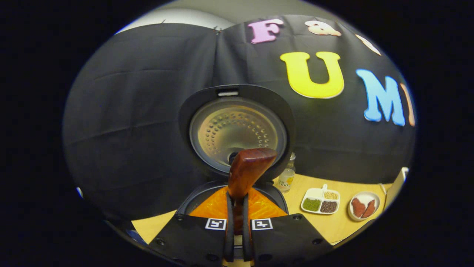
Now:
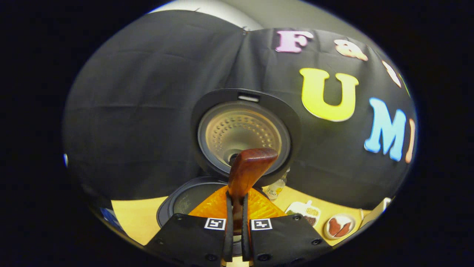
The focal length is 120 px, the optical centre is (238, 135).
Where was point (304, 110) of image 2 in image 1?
[295, 93]
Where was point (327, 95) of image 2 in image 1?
[314, 75]
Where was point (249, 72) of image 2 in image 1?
[230, 69]
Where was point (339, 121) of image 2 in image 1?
[332, 97]
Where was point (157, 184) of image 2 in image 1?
[172, 198]
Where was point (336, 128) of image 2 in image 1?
[331, 105]
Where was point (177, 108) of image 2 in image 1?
[170, 120]
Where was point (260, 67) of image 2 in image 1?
[240, 62]
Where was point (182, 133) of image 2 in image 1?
[181, 143]
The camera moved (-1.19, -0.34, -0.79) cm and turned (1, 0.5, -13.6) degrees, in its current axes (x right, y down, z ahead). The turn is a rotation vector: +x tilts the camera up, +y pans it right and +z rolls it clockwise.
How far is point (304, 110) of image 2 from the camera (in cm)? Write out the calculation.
In image 1: (295, 93)
Lens distortion: too large to triangulate
Estimated depth ≈ 52.6 cm
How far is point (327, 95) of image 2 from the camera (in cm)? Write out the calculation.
In image 1: (314, 75)
Lens distortion: too large to triangulate
Estimated depth ≈ 44.8 cm
